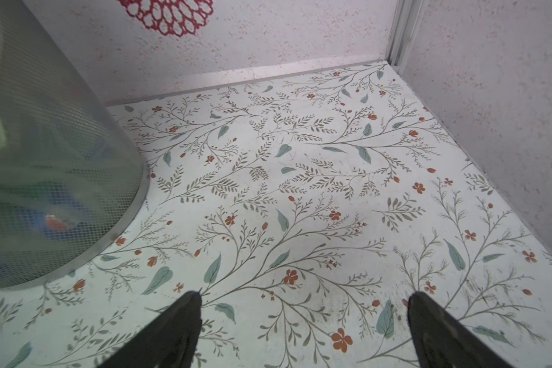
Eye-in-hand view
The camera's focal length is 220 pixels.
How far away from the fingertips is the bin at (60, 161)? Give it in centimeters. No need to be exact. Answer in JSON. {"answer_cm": 27}
